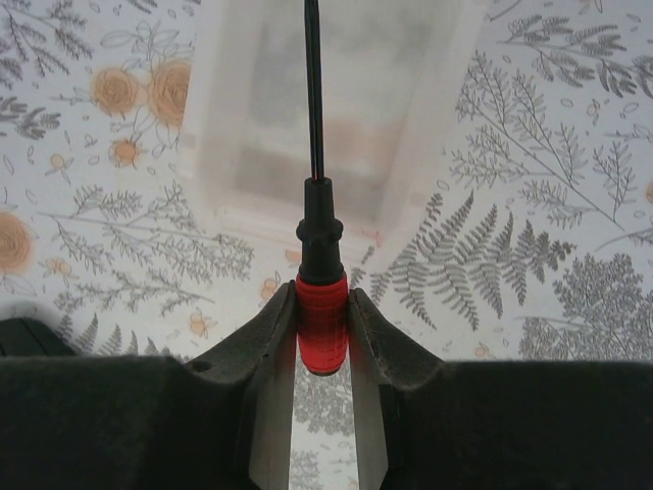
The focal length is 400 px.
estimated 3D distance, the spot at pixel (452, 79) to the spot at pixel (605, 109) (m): 0.098
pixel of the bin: (337, 112)
